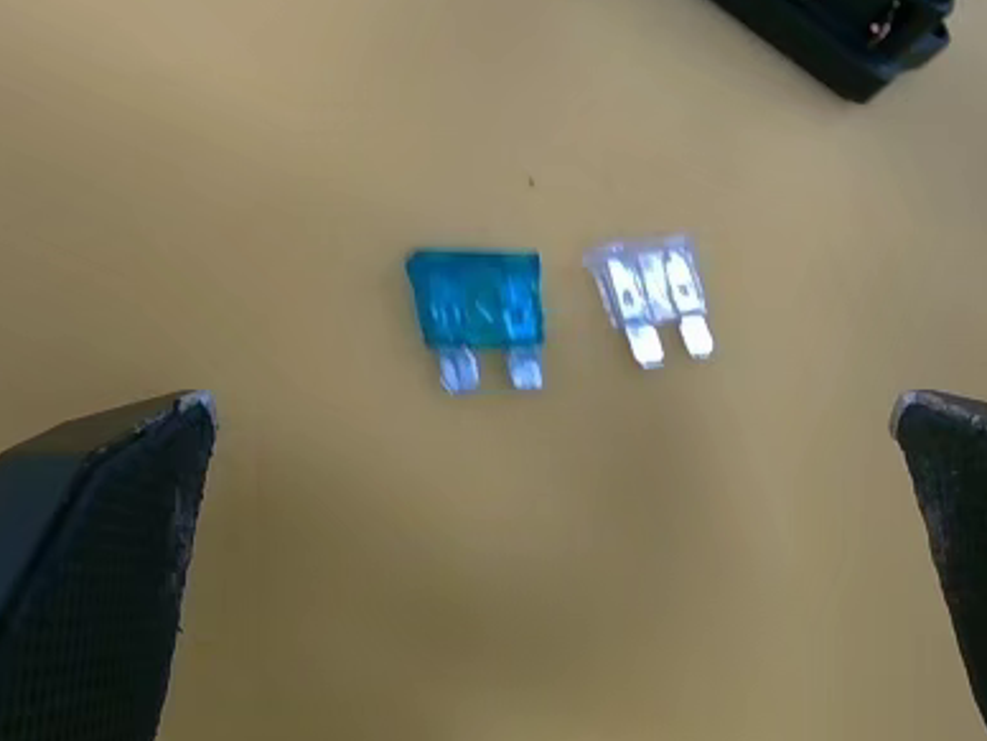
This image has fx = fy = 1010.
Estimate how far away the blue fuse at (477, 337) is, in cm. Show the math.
Actual size ≈ 1.8 cm
Edge pixels: (474, 254), (479, 386)
Size in the image = √((479 − 474)² + (386 − 254)²) = 132 px
Depth = focal length × actual size / size in the image = 1010 × 1.8 / 132 = 13.8 cm
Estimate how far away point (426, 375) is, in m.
0.130
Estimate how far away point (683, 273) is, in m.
0.159
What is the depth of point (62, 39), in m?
0.127
